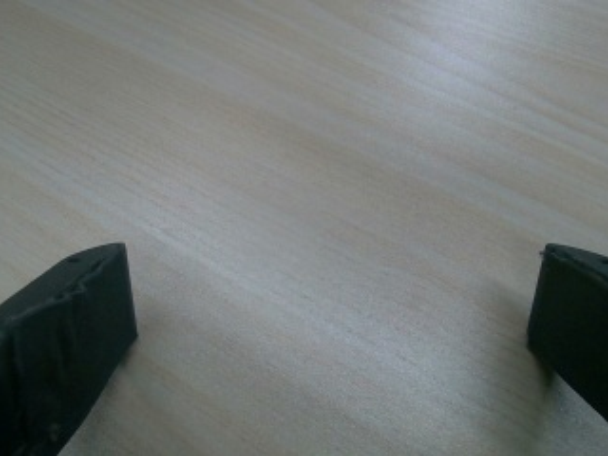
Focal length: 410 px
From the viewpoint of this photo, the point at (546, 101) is 14.3 cm away.
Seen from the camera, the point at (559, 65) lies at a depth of 15.0 cm.
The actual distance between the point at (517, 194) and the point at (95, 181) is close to 13.1 cm.
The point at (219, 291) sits 11.2 cm from the camera.
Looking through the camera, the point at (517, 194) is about 12.9 cm away.
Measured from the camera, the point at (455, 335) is 10.9 cm away.
